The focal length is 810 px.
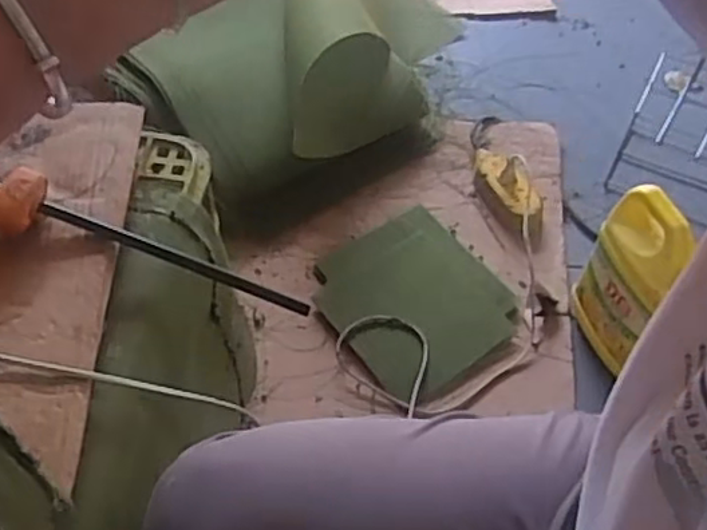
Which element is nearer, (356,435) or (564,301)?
(356,435)

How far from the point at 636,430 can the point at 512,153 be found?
0.862 m

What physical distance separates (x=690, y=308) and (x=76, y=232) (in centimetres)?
48.1

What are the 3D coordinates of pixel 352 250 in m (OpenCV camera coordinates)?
(-0.001, -0.018, 1.040)

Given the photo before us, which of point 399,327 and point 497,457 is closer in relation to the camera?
point 497,457

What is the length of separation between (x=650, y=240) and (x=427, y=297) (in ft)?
0.891

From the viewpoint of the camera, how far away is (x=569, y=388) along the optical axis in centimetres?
95.1

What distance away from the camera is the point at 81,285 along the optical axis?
2.029 ft

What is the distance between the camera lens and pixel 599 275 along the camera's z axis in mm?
928

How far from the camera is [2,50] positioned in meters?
0.265

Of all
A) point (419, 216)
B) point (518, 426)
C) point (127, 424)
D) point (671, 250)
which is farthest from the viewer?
point (419, 216)

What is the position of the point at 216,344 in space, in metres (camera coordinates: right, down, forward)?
(-0.134, 0.078, 0.788)

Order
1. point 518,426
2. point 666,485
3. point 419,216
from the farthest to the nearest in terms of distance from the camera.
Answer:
point 419,216 → point 518,426 → point 666,485

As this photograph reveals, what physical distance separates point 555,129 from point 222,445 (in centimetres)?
87.5

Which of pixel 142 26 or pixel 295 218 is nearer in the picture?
pixel 142 26

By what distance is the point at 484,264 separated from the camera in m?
1.050

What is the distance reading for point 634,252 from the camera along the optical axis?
0.861 meters

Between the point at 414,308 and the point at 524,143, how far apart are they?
32.6 cm

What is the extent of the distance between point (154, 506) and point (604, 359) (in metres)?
0.689

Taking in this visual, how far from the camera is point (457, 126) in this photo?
1.195 m

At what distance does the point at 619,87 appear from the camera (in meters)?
1.215

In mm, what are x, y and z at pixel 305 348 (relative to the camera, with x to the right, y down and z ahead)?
(-57, 100, 975)

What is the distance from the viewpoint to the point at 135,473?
59.9 cm
